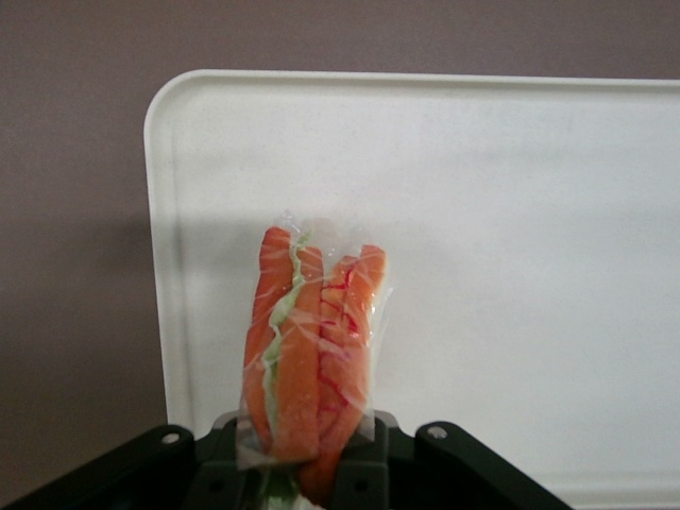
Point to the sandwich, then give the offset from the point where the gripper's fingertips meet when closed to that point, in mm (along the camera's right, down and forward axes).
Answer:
(313, 346), offset (4, -28, -46)

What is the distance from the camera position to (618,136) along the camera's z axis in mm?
235

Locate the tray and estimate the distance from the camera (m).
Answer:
[510,211], 0.241 m

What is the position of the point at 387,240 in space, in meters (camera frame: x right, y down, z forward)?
(0.026, -0.012, 0.241)

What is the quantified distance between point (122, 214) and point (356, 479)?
0.208 meters

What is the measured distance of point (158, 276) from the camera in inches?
9.16

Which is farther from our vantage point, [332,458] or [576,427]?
[576,427]

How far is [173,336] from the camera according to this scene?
9.65 inches

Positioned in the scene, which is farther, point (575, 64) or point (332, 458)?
point (575, 64)

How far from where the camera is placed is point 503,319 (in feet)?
0.833

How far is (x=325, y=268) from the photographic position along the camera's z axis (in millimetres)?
159

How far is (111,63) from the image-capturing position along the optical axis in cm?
21.9

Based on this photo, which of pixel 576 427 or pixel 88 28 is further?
pixel 576 427

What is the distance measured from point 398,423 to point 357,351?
167 millimetres

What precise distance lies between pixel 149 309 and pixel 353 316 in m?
0.166

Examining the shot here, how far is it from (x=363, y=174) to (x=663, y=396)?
0.245 meters

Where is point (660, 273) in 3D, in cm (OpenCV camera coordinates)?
(19.6, 0.8, 25.3)

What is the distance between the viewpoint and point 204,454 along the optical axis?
4.16 inches

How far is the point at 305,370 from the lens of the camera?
4.38 inches
